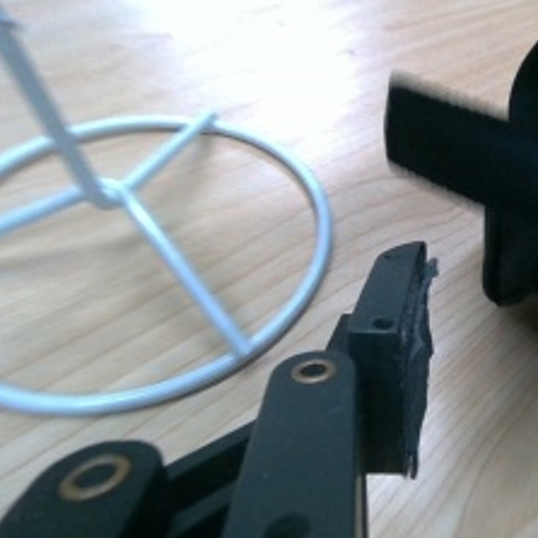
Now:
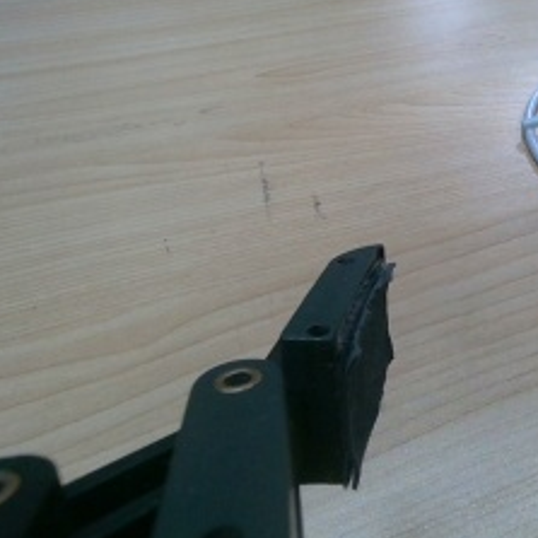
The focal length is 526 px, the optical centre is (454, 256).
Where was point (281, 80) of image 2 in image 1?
out of view
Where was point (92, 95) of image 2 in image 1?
out of view
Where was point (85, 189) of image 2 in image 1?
out of view
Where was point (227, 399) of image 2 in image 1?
on the gripper
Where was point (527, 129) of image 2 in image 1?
out of view
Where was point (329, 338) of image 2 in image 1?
on the gripper
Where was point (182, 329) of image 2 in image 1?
out of view
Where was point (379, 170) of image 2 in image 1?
out of view
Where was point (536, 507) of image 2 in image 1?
out of view
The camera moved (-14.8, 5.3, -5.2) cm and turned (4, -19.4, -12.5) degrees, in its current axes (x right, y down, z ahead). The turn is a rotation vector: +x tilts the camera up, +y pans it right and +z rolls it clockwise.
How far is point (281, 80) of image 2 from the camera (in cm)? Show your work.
Match in image 1: out of view, so can't triangulate
Depth ≈ 30.0 cm
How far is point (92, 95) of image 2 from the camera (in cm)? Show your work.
Match in image 1: out of view, so can't triangulate
Depth ≈ 28.7 cm
